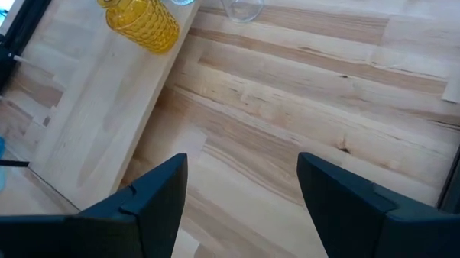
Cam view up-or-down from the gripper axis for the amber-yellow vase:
Up.
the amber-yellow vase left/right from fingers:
Left: 11.1 cm.
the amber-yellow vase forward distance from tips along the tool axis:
22.8 cm.
